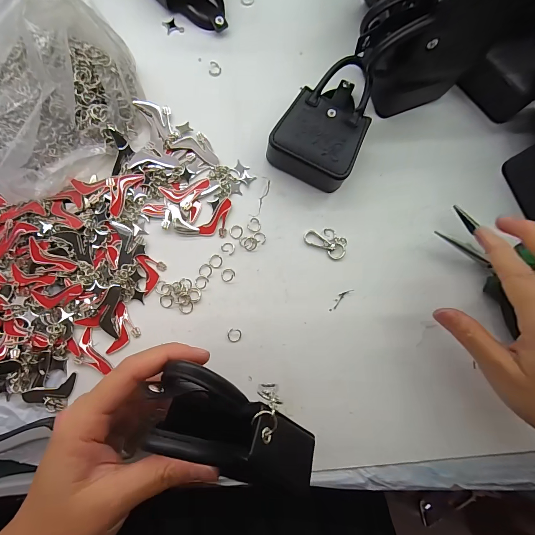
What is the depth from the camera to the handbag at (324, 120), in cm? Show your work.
Edges: (359, 57), (297, 178)
Real size parallel to the image plane: about 12.4 cm
Size in the image = sqrt((359 - 297)^2 + (178 - 57)^2) = 136 px
Focal length: about 300 px
Distance = focal length * real size / size in the image = 300 * 12.4 / 136 = 27.4 cm
